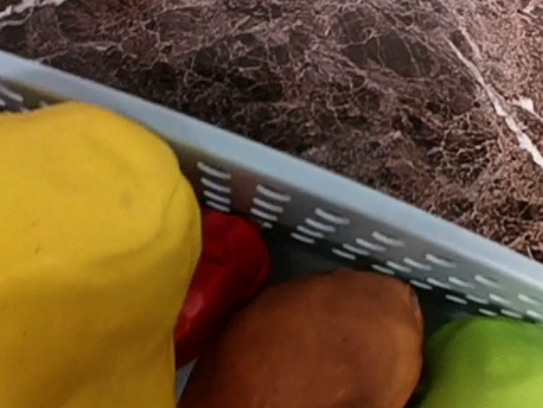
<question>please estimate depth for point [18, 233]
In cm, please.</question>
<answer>About 6.5 centimeters.</answer>
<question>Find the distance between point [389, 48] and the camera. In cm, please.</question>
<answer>About 19.4 centimeters.</answer>
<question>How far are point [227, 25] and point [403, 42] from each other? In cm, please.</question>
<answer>About 7.6 centimeters.</answer>
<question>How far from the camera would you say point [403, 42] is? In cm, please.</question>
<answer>About 19.5 centimeters.</answer>
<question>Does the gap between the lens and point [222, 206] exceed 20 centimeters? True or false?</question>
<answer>False.</answer>
